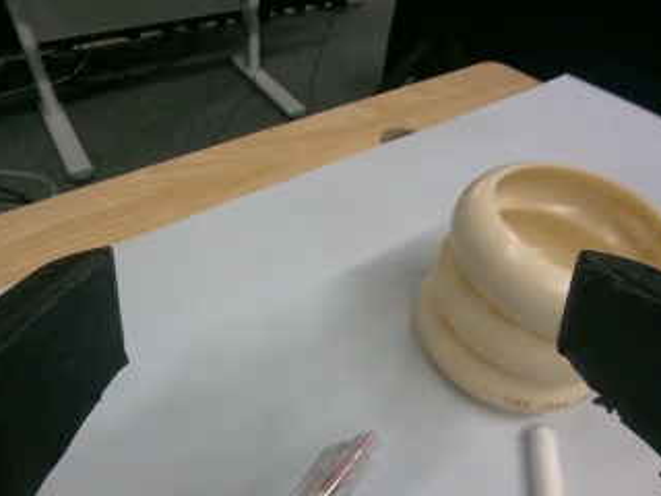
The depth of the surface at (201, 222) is 318 mm.
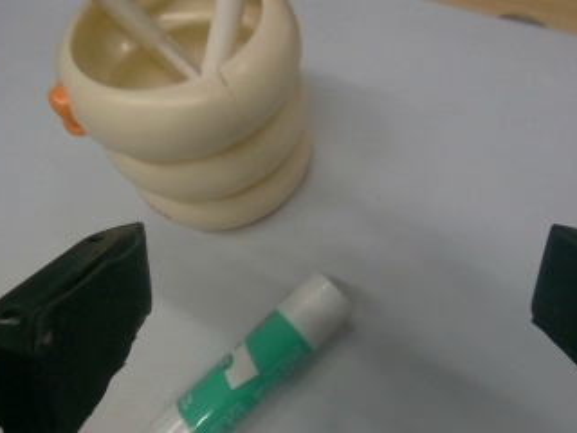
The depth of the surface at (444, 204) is 212 mm.
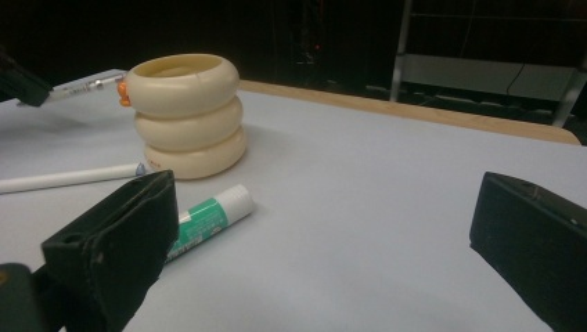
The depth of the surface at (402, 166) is 297 mm.
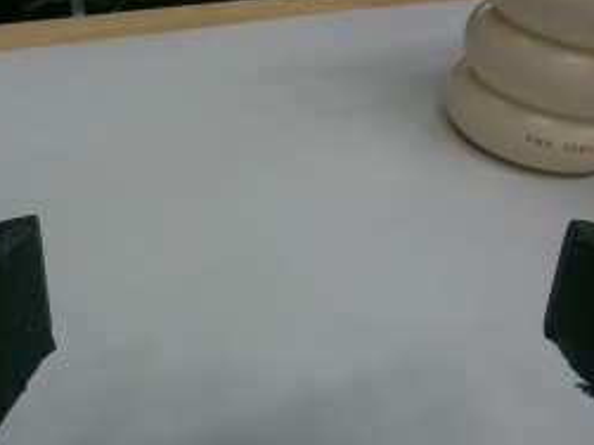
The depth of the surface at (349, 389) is 173 mm.
